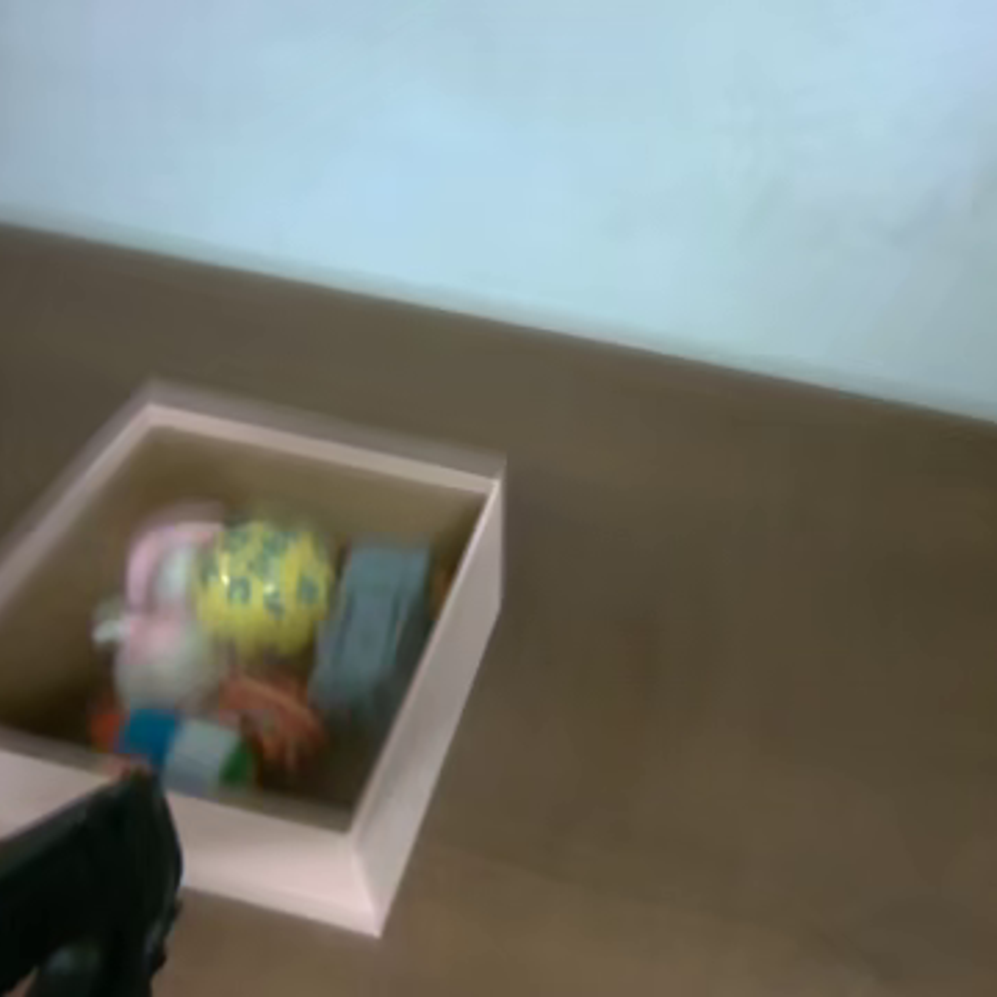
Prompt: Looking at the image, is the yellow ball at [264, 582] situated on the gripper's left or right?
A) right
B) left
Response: B)

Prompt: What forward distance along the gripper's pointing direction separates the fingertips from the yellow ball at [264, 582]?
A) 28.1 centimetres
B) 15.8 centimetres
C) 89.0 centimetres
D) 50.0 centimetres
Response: A)

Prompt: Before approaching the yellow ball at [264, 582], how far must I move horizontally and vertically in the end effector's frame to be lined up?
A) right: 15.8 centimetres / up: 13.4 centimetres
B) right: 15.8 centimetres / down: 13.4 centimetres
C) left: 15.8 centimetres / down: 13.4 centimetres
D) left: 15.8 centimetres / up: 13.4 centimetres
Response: C)

